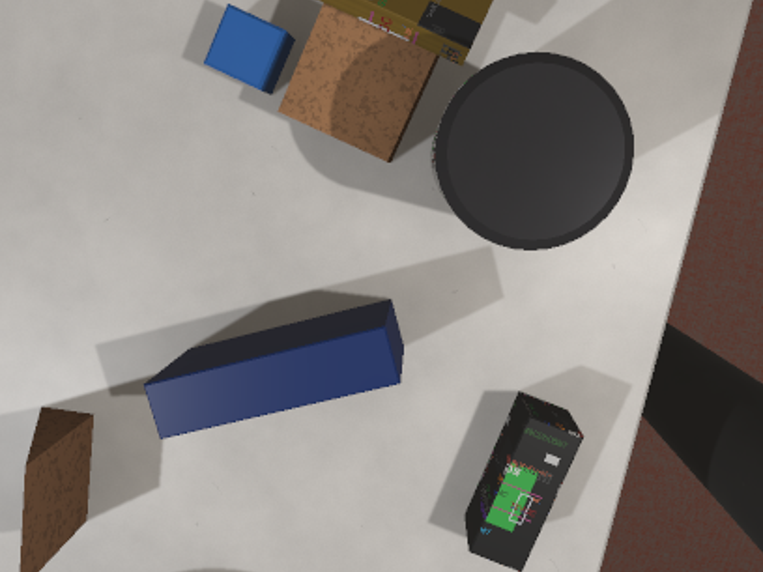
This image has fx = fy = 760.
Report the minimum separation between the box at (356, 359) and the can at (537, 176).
2.2 inches

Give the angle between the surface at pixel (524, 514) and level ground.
0 degrees

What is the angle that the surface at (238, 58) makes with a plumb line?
90 degrees

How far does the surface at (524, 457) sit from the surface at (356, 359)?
3.8 inches

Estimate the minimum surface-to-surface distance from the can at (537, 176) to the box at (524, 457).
3.4 inches

